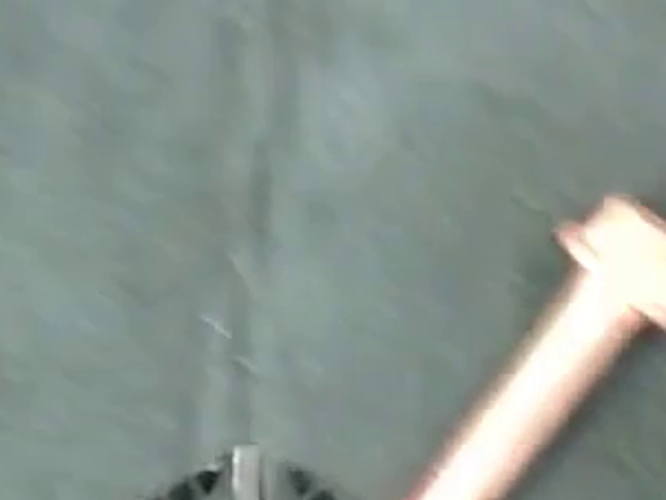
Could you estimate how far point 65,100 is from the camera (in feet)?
0.445

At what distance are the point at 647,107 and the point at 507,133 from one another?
0.058ft

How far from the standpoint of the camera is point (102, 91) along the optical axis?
13.5 cm

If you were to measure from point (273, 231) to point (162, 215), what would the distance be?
0.015 m

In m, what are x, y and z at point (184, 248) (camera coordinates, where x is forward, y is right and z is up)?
(0.139, -0.020, 0.000)

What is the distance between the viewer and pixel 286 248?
138 millimetres

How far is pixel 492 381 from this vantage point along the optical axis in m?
0.138

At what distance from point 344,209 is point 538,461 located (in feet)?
0.146

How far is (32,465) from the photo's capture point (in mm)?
148

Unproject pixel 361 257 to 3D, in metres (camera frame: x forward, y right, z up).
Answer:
(0.137, 0.004, -0.001)

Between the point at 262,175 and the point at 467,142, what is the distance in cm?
2.8

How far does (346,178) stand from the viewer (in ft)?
0.443

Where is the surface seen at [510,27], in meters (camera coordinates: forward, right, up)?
(0.130, 0.022, 0.028)

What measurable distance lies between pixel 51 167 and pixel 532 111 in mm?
64

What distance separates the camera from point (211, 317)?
14.0 centimetres

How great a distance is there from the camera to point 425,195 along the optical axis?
0.440 ft

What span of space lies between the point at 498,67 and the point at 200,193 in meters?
0.043

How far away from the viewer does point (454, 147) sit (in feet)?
0.436
